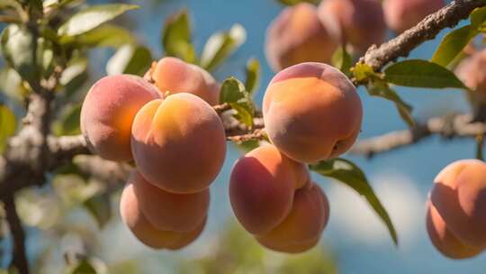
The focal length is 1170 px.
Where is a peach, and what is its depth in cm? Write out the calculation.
Position in the image: (178, 143)
Edge pixels: (162, 100), (197, 191)
Span in the image = √((197 - 162)² + (191 - 100)²) = 97 px
True span ≈ 6.3 cm
Depth = focal length · true span / span in the image = 1170 · 6.3 / 97 = 76.0 cm
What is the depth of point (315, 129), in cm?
74.7
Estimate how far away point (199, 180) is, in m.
0.757
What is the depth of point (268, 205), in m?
0.788
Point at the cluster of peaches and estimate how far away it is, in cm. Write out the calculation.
Position in the image: (200, 150)
Edge pixels: (89, 144), (343, 152)
Span in the image = √((343 - 89)² + (152 - 144)²) = 254 px
True span ≈ 17.0 cm
Depth = focal length · true span / span in the image = 1170 · 17.0 / 254 = 78.3 cm
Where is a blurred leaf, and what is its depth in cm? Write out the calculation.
Position in the image: (355, 184)
Edge pixels: (325, 160), (397, 237)
Span in the image = √((397 - 325)² + (237 - 160)²) = 105 px
True span ≈ 7.7 cm
Depth = focal length · true span / span in the image = 1170 · 7.7 / 105 = 85.8 cm
